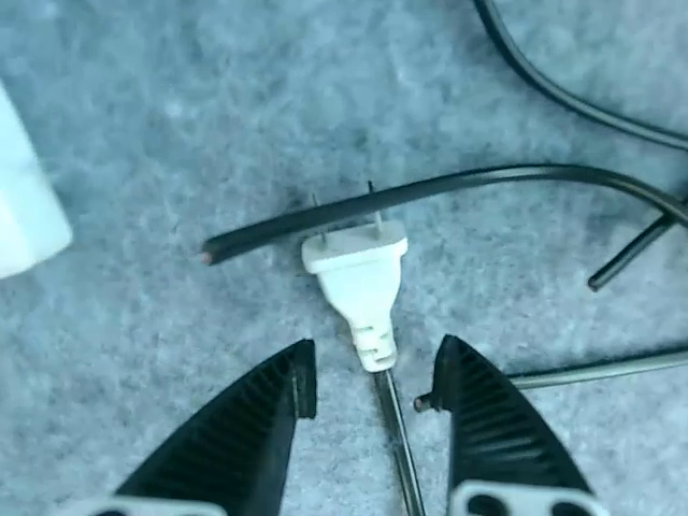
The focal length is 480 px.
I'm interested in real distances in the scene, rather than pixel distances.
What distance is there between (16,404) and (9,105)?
81 millimetres

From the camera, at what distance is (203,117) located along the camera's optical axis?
4.26 inches

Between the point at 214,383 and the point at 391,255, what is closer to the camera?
the point at 391,255

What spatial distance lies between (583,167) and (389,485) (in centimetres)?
10.9

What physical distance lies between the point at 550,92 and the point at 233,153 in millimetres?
73

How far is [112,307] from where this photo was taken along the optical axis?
0.406 ft

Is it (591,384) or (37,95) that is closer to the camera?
(37,95)

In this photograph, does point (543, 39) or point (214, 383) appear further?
point (214, 383)

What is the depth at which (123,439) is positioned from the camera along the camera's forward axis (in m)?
0.14

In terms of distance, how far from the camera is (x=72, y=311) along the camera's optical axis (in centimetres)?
12.3

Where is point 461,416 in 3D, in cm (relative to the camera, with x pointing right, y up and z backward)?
(2.0, -3.0, -9.4)

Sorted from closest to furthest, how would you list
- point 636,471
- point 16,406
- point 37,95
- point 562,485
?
point 562,485, point 37,95, point 16,406, point 636,471

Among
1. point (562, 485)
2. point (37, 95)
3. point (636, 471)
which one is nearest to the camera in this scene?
point (562, 485)

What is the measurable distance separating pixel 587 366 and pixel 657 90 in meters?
0.07

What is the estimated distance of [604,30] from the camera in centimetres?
10.7

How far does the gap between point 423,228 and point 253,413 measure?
5.9 cm

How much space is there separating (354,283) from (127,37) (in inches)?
2.81

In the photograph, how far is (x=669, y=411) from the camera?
0.15 m

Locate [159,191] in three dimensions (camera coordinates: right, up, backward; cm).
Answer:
(-4.6, 1.6, -11.3)

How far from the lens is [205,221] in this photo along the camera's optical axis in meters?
0.12

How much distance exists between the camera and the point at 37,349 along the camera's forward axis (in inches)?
5.00

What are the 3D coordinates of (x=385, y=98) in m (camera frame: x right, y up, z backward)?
(0.007, 0.036, -0.109)

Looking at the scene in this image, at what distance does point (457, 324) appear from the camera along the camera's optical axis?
0.13 meters
